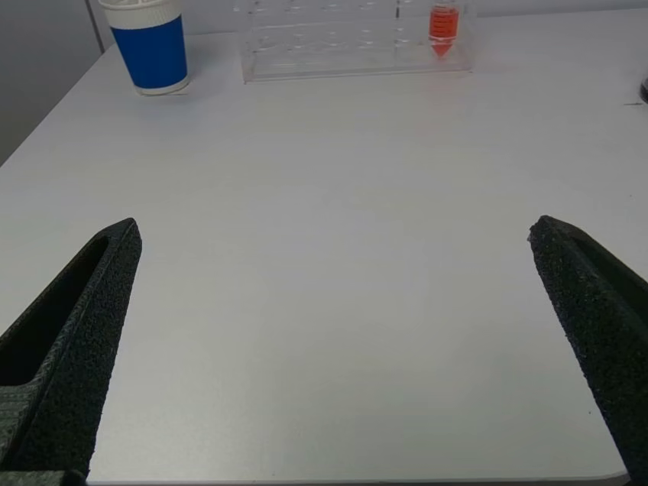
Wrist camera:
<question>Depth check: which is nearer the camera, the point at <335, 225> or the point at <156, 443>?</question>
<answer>the point at <156, 443></answer>
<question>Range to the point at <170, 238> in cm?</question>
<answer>33.0cm, roughly.</answer>
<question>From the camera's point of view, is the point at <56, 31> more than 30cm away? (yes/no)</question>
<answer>yes</answer>
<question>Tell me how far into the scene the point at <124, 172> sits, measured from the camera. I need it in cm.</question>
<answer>The camera is 39.7cm from the point at <124, 172>.</answer>
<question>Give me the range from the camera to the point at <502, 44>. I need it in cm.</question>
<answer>Looks like 56.7cm.</answer>
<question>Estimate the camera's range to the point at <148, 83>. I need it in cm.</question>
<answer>About 50.5cm.</answer>
